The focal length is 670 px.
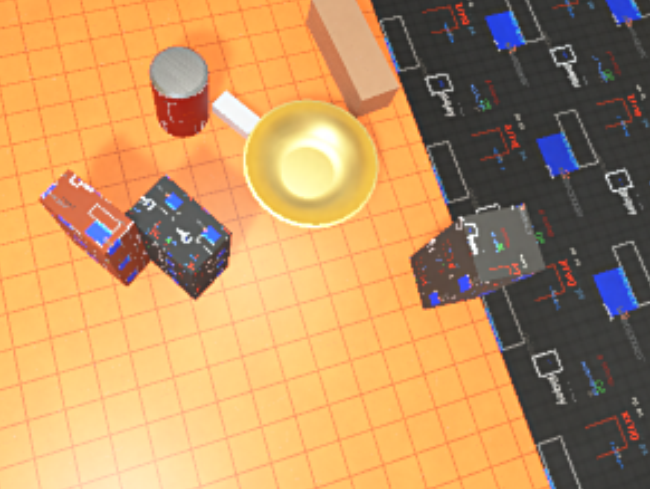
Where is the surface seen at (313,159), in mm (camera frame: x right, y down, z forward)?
(-14, -111, 863)

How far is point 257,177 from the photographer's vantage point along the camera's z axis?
0.830m

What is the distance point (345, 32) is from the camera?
2.803 feet

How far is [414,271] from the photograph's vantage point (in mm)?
846

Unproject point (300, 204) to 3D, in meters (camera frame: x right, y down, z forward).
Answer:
(-0.031, -0.052, 0.846)

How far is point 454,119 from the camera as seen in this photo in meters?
1.784

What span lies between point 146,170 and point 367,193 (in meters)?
0.277

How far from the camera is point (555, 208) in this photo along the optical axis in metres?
1.767

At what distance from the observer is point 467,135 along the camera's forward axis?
5.836 feet

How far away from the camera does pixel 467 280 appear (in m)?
0.691

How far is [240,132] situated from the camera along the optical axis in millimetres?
853

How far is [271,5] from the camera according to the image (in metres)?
0.911

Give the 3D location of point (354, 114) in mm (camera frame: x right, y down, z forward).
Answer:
(39, -172, 880)

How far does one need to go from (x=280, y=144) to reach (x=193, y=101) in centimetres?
14.5
